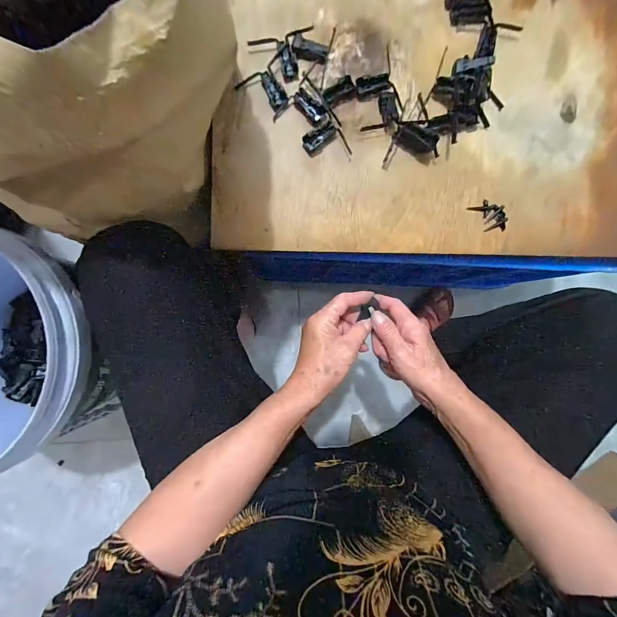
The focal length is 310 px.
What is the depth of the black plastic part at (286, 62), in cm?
39.7
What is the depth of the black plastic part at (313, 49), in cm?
39.9
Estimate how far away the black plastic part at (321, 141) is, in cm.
40.4
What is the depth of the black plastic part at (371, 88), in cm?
41.2
